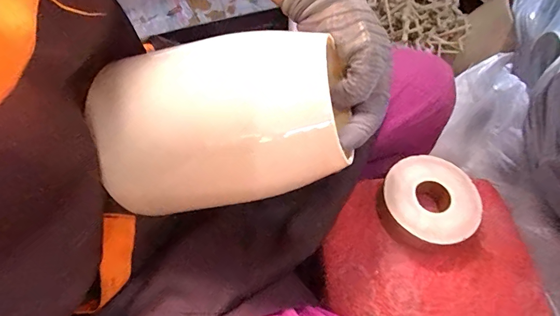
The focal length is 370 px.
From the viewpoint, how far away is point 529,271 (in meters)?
0.38

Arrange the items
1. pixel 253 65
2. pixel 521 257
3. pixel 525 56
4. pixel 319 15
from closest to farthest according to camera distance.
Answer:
pixel 253 65 < pixel 319 15 < pixel 521 257 < pixel 525 56

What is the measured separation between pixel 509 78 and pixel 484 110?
0.06m

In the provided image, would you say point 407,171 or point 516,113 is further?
point 516,113

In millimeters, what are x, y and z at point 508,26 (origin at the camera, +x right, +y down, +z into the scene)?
(402, -230, 651)

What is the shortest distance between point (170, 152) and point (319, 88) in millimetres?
120

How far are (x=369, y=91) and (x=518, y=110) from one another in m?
0.35

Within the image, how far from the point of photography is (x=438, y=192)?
15.13 inches

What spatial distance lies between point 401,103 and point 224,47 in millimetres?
230

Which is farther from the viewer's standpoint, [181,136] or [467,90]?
[467,90]

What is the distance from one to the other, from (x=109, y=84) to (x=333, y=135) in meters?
0.17

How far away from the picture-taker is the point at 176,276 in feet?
1.05

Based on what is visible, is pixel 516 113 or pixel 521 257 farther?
pixel 516 113

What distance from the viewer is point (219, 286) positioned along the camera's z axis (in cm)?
30.9

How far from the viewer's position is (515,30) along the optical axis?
0.63 meters

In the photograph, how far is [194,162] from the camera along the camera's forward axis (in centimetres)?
27.7

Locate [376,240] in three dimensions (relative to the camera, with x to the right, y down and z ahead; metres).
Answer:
(0.101, 0.086, 0.388)

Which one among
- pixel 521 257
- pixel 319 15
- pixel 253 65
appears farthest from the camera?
pixel 521 257

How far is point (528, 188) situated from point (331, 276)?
1.057ft

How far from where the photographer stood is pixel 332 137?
0.24m

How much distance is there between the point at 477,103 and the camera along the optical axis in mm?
572

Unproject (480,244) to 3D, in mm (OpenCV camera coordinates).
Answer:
(210, 90, 387)

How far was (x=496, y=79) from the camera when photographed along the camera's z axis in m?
0.55
